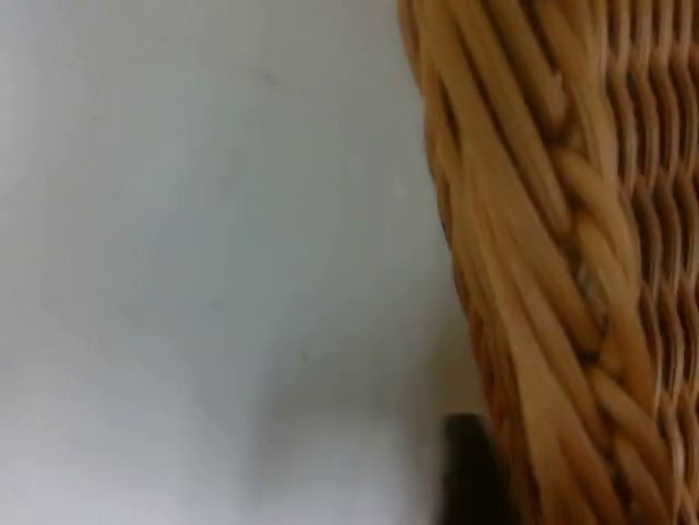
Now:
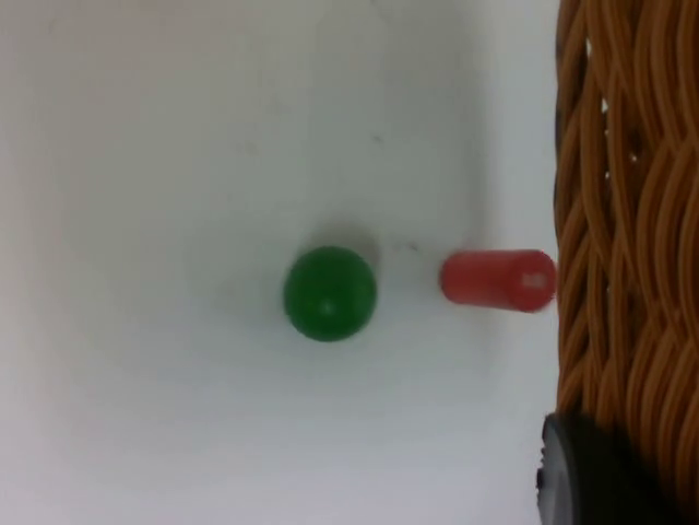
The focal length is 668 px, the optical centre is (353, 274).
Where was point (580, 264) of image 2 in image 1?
moved
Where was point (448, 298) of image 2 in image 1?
out of view
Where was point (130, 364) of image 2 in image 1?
out of view
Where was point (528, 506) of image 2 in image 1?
out of view
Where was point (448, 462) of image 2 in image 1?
out of view
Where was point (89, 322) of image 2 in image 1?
out of view
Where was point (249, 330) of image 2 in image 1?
out of view
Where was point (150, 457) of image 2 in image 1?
out of view
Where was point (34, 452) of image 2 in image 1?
out of view
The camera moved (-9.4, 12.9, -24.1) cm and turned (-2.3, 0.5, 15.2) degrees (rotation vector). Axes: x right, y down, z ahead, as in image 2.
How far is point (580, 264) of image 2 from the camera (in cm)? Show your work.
Same point in image 1: it moved, so can't triangulate
Estimated depth ≈ 12.6 cm
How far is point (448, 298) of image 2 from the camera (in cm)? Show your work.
Same point in image 1: out of view, so can't triangulate
Estimated depth ≈ 35.0 cm
